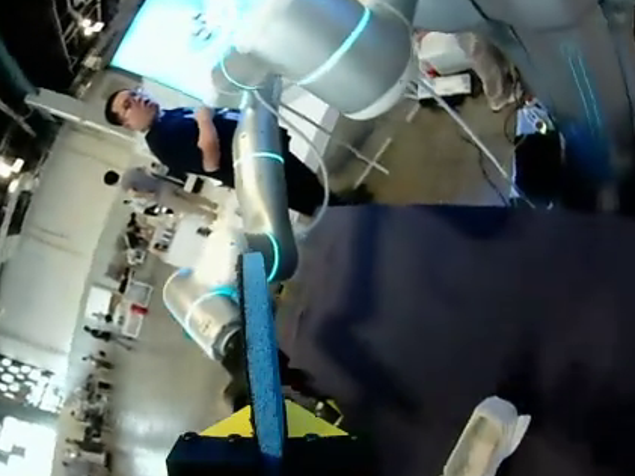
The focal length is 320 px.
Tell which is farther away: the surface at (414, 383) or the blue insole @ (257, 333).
the surface at (414, 383)
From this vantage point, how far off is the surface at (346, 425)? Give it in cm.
63.5 centimeters
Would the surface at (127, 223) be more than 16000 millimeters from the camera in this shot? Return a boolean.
false
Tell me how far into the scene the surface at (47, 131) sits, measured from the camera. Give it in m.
5.107 meters
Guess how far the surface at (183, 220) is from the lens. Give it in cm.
391.1 centimeters
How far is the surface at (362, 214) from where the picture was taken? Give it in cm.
91.4 centimeters
